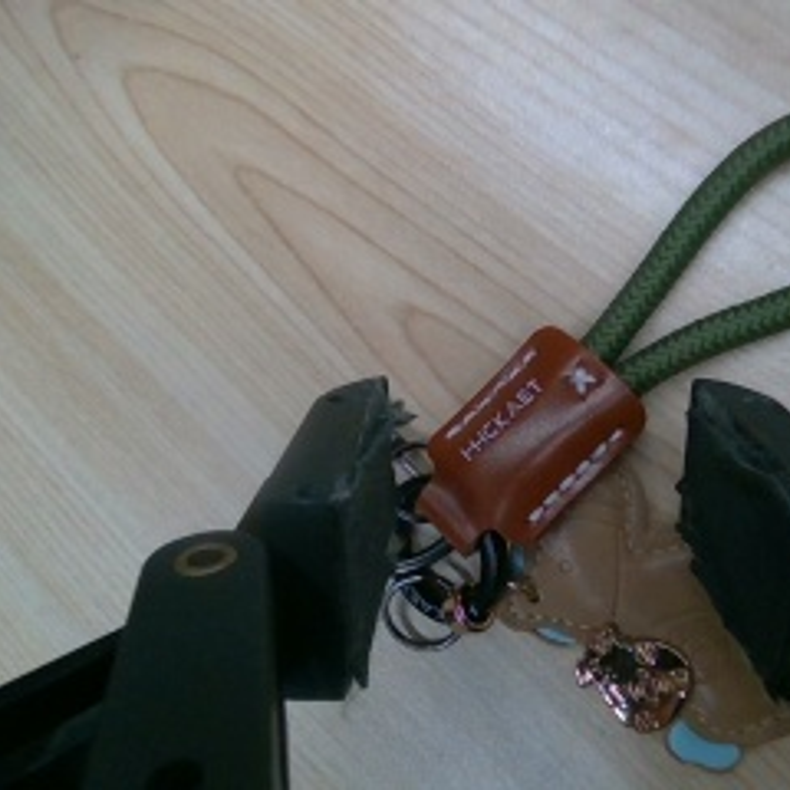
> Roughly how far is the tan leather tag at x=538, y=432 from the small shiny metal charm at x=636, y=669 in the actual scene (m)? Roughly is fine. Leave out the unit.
0.04
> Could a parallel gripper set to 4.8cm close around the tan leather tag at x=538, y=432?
Yes.
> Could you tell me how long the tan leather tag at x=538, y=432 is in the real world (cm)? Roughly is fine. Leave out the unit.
4
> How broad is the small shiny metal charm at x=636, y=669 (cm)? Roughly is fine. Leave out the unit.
2
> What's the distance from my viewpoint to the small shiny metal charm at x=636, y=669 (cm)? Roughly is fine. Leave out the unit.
12
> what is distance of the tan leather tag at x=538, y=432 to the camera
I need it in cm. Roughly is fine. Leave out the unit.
12
